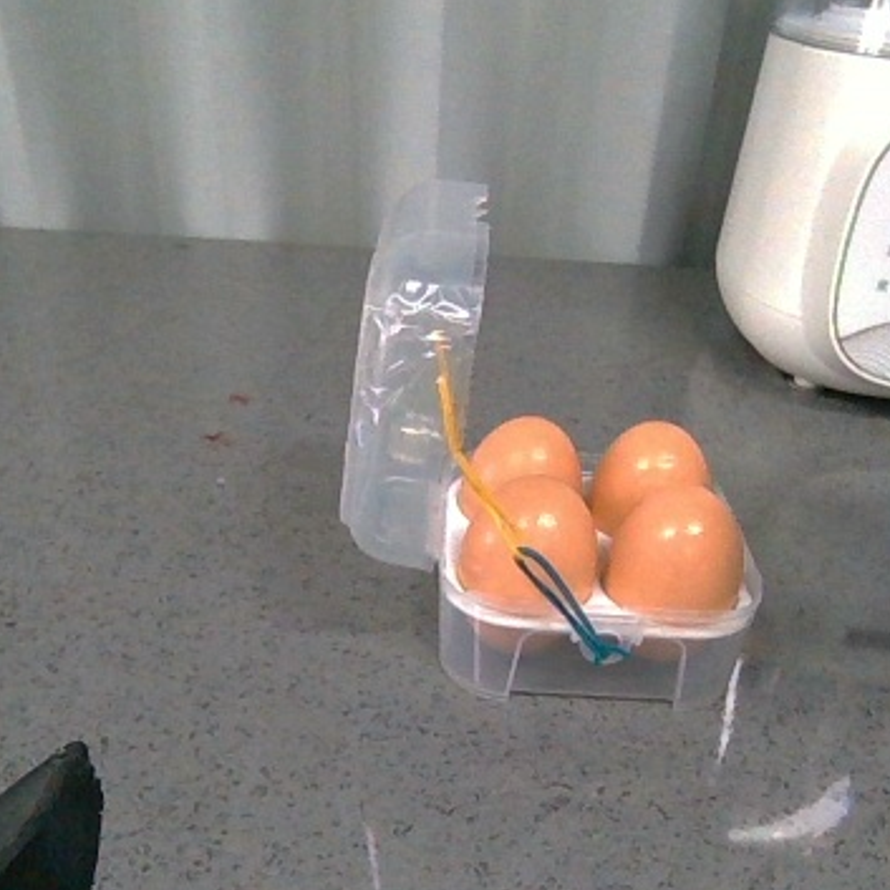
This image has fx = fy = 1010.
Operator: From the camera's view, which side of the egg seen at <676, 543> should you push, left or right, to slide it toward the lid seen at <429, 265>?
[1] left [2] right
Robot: 2
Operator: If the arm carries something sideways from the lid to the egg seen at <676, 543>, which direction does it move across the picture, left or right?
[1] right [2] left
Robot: 1
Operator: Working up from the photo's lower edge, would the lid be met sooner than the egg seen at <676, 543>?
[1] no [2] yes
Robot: 1
